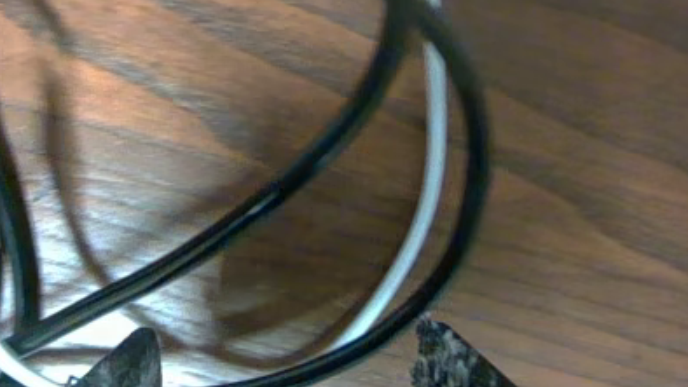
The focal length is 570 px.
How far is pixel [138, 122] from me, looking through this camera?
4.6 inches
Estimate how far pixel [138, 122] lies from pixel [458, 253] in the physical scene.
3.0 inches
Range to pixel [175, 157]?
4.7 inches
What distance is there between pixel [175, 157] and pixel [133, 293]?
1.2 inches
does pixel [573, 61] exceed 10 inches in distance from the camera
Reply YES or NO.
NO
